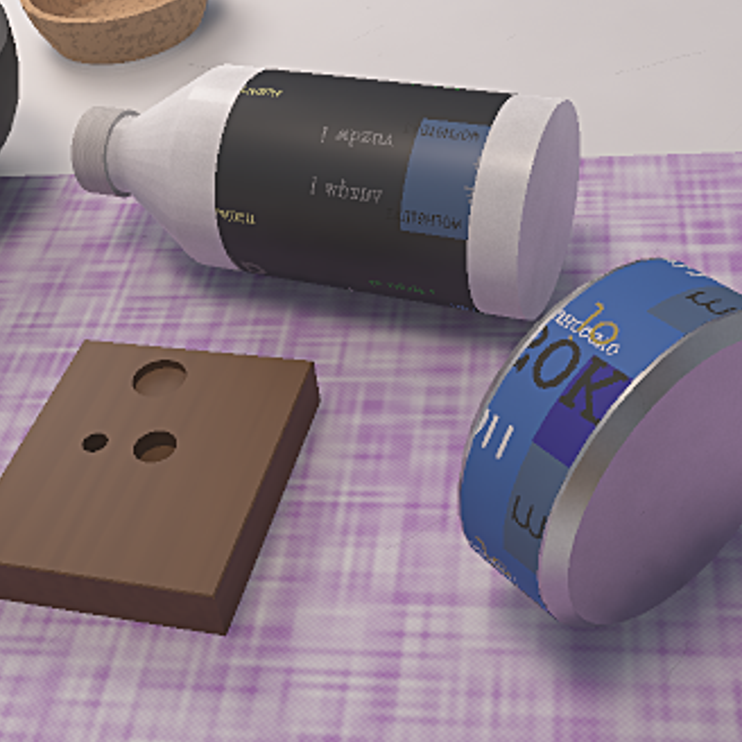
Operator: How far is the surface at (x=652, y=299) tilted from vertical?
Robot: 85 deg.
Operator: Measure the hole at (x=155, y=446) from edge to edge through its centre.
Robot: 13 mm.
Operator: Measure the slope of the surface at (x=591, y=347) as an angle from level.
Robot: 19 deg.
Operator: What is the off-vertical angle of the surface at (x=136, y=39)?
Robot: 21 deg.
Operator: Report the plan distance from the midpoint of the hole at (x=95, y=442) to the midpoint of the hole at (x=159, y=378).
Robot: 30 mm.
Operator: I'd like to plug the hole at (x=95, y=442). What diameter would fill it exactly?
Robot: 8 mm.
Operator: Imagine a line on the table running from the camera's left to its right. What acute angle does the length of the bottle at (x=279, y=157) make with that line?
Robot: 22 deg.
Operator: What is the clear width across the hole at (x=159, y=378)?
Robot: 17 mm.
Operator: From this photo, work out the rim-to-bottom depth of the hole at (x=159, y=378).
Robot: 3 mm.
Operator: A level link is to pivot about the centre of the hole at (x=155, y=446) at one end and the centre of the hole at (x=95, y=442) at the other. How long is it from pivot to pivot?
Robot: 18 mm.
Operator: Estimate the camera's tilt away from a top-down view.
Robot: 48 deg.
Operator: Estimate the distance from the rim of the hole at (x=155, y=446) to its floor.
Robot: 6 mm.
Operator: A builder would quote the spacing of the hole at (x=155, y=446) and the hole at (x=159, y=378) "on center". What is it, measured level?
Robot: 29 mm.
